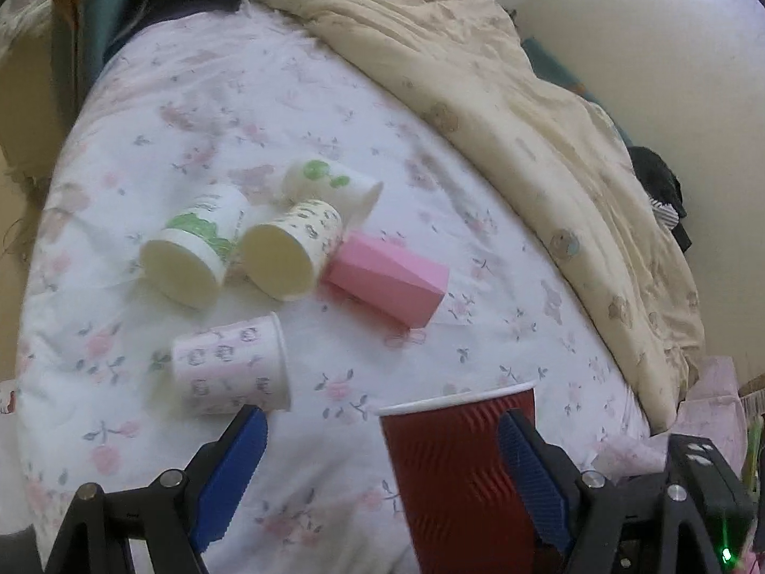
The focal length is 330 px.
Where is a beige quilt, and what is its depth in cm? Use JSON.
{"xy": [440, 45], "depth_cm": 57.5}
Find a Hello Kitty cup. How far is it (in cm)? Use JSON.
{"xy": [285, 253], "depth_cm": 23.1}
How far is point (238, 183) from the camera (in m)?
0.292
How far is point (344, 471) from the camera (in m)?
0.243
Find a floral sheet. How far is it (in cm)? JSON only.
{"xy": [202, 100], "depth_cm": 29.9}
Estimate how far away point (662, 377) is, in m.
0.467
